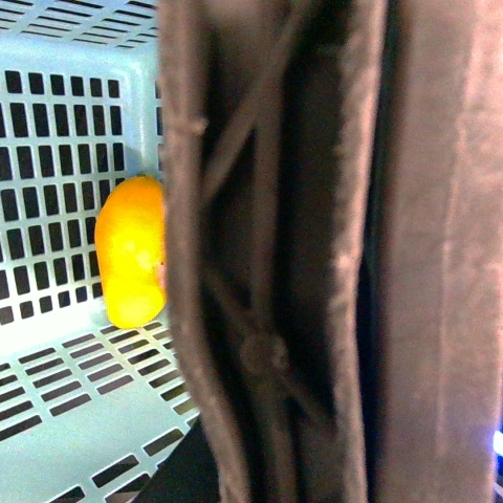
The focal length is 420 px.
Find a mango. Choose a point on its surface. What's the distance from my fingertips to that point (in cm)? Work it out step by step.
Where the fingertips would meet: at (293, 345), depth ≈ 10.2 cm
Mango: at (131, 253), depth ≈ 27.9 cm
Ahead = object depth - fingertip depth = 27.9 - 10.2 = 17.7 cm
Right of the fingertips ≈ -9.3 cm
Down from the fingertips ≈ -2.4 cm
Distance = sqrt(ahead^2 + right^2 + down^2) = sqrt(17.7^2 + (-9.3)^2 + (-2.4)^2) = 20.1 cm
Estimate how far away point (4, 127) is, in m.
0.258
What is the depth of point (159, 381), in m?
0.280
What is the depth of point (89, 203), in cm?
30.8
